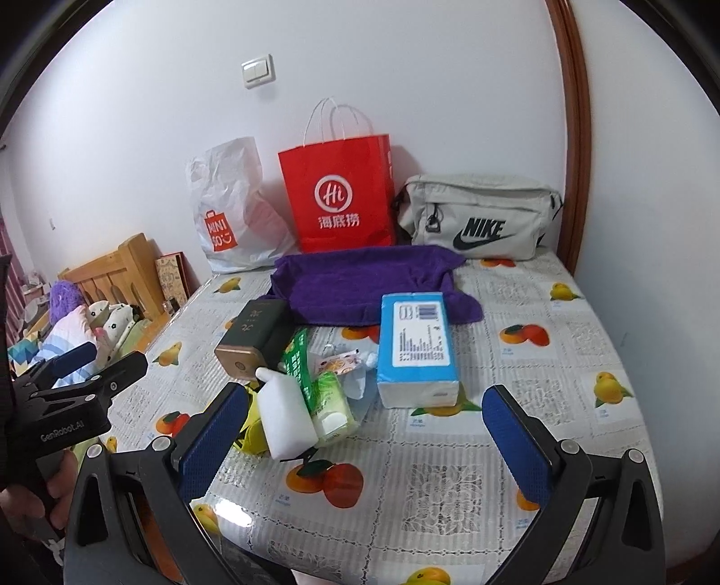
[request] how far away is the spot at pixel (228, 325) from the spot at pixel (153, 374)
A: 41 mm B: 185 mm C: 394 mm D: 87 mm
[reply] B
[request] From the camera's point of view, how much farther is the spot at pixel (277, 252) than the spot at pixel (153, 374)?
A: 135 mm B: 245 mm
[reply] B
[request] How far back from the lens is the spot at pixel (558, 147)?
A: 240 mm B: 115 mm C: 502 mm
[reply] C
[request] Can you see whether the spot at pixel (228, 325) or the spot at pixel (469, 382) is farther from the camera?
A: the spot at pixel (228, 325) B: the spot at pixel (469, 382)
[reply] A
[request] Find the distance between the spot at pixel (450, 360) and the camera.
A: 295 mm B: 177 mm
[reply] A
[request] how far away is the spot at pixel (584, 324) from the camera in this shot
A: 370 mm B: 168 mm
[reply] A
